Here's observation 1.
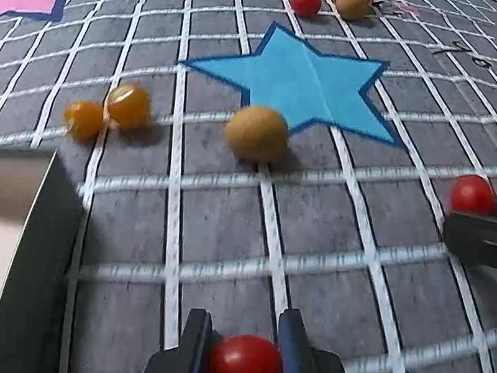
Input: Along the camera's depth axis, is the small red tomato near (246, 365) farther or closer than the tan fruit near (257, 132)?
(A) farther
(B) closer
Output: B
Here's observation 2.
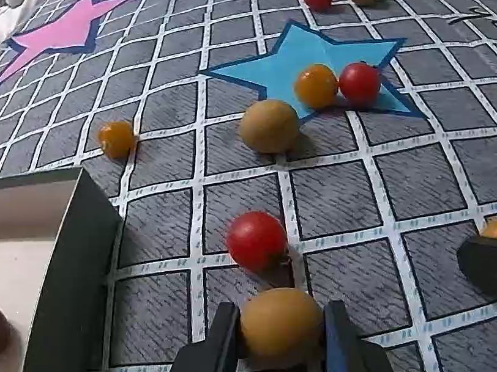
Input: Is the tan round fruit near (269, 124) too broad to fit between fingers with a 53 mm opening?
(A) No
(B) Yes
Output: A
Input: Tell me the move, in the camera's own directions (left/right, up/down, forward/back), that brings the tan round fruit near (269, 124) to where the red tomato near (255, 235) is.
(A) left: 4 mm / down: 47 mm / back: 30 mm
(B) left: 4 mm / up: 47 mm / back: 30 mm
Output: A
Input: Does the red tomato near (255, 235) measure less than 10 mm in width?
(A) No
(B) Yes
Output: A
